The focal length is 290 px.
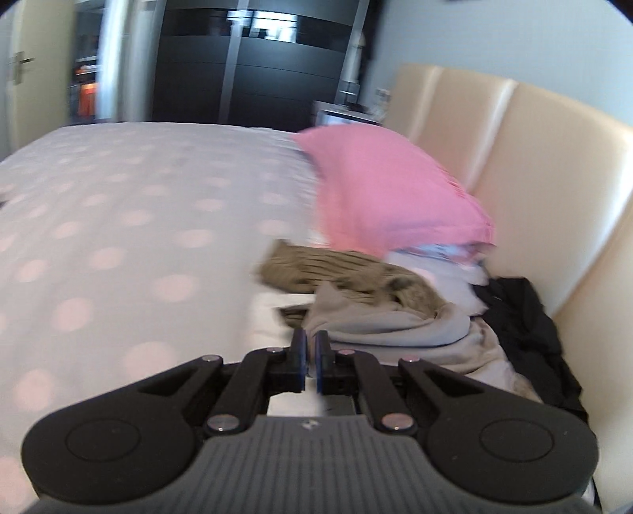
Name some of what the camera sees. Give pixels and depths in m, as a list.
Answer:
- pink pillow (388, 190): 0.697 m

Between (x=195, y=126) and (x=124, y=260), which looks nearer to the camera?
(x=124, y=260)

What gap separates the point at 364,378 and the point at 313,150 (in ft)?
3.451

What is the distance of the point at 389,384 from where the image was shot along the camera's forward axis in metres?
0.073

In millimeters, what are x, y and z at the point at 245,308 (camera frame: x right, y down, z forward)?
(-105, 68, 475)

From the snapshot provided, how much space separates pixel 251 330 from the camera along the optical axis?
0.443m

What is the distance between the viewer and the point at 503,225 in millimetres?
652

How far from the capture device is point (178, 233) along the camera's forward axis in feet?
1.948

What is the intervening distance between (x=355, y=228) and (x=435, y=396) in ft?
2.054

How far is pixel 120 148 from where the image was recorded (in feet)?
3.102

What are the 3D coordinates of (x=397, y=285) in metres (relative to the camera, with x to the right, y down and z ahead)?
(0.139, 0.030, 0.461)

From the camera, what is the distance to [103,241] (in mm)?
522

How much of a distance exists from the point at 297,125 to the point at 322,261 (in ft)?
6.861

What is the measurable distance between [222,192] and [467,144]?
0.769 metres

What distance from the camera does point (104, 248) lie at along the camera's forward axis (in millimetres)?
504

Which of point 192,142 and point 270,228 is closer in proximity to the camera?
point 270,228

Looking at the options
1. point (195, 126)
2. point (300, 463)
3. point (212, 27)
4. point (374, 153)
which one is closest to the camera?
point (300, 463)

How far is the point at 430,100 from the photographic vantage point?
101.7 cm
